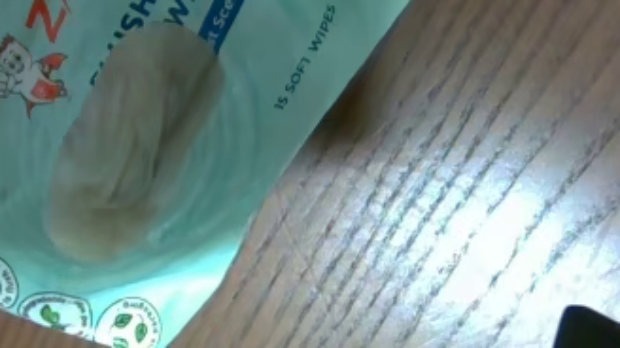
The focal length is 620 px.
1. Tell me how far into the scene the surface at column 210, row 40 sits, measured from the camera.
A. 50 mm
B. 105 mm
B.
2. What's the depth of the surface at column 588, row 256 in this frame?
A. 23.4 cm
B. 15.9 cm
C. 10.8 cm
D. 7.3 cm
B.
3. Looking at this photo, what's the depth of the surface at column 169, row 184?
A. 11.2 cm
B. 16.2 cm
A.
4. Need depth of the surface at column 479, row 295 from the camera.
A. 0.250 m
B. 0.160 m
B.
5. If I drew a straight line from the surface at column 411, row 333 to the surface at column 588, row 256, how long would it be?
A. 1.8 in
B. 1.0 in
A.
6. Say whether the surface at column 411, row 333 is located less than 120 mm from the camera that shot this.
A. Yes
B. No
B.
